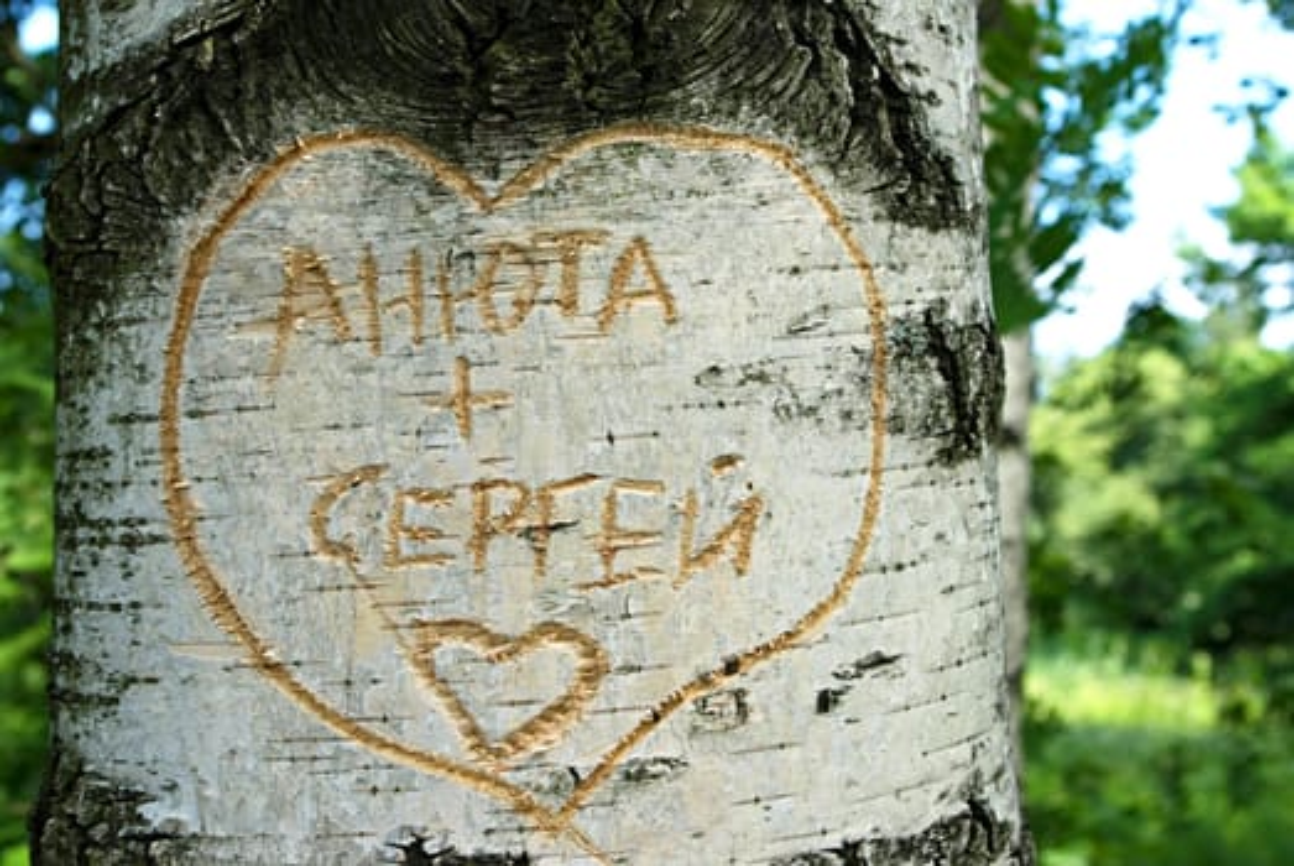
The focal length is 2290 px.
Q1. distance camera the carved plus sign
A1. 0.705 meters

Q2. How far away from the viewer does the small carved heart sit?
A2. 0.703 meters

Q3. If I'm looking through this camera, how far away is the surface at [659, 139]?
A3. 0.714 meters

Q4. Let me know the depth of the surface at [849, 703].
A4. 0.728 meters

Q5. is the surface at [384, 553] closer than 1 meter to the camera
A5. Yes

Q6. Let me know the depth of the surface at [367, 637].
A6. 0.708 meters

